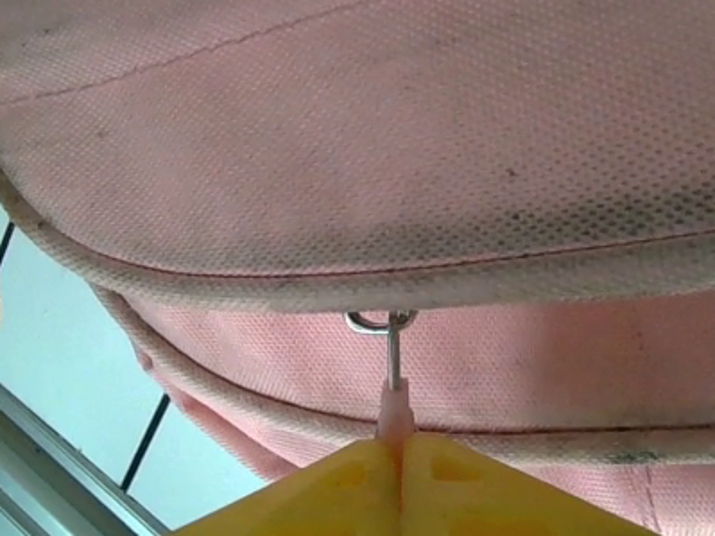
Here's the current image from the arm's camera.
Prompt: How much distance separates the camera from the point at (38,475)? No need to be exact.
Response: 32 cm

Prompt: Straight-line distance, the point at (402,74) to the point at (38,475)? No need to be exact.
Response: 30 cm

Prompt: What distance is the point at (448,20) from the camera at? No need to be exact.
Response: 8 cm

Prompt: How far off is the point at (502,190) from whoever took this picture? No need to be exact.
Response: 9 cm

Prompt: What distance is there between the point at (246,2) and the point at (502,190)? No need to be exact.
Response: 4 cm

